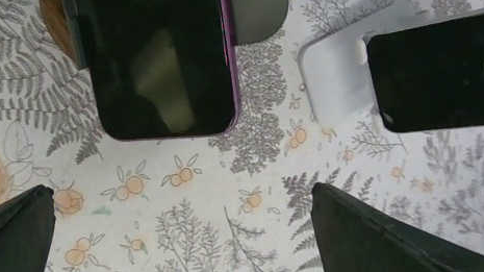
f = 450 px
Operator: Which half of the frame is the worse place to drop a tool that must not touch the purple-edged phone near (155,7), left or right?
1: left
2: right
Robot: 1
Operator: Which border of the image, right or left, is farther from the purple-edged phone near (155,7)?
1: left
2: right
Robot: 2
